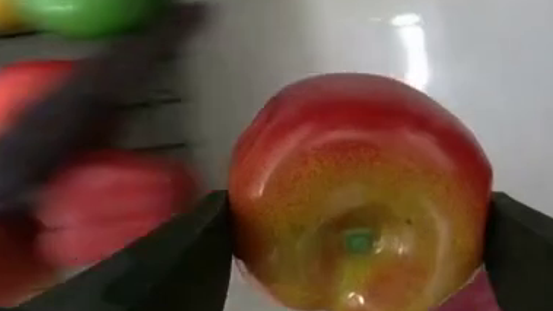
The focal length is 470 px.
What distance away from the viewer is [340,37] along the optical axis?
0.28m

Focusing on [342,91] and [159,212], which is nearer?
[342,91]

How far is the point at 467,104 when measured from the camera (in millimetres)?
277

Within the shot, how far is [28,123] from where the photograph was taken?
0.23 meters

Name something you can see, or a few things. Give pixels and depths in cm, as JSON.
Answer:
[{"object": "red apple", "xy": [358, 202], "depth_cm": 9.1}]

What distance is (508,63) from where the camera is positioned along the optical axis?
27.1 cm

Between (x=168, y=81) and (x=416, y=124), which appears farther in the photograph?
(x=168, y=81)

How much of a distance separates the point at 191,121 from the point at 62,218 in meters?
0.09

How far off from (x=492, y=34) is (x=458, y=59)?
2.5 cm

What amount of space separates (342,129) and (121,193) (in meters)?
0.18

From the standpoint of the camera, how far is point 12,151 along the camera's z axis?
0.721 feet

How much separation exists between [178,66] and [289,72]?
0.07 m

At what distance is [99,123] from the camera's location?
0.25m

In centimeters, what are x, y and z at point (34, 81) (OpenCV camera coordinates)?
(-12.9, -4.0, 26.1)

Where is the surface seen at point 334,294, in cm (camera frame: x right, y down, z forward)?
(1.2, 2.8, 9.7)

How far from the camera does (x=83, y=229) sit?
0.25 meters

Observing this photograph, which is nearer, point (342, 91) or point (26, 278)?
point (342, 91)

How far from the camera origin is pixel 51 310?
0.06m
